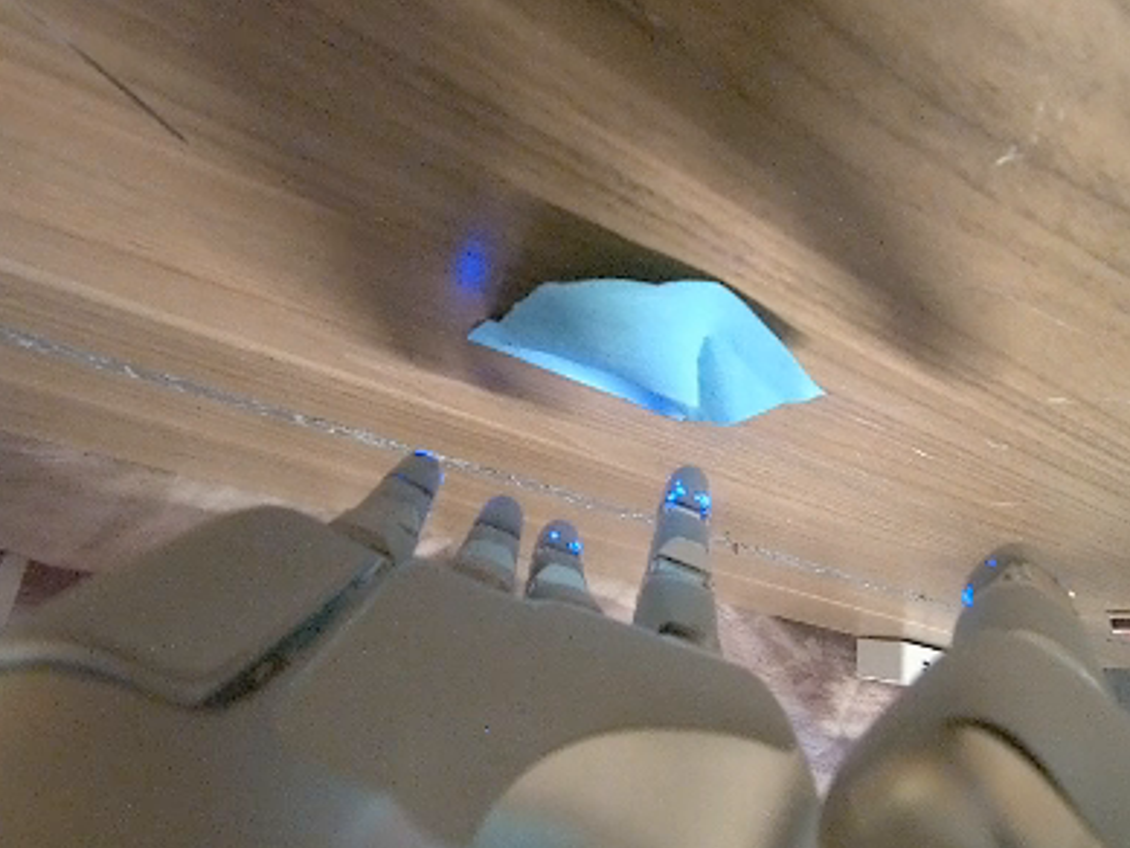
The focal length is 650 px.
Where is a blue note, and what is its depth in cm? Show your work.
Location: (646, 349)
Opposite edges: (535, 290), (815, 397)
Apparent span = sqrt((815 - 535)**2 + (397 - 290)**2) = 300 px
Actual span ~ 7.2 cm
Depth = focal length * actual span / apparent span = 650 * 7.2 / 300 = 15.6 cm
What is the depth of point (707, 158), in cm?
11.1
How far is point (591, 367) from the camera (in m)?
0.19
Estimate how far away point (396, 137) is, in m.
0.12
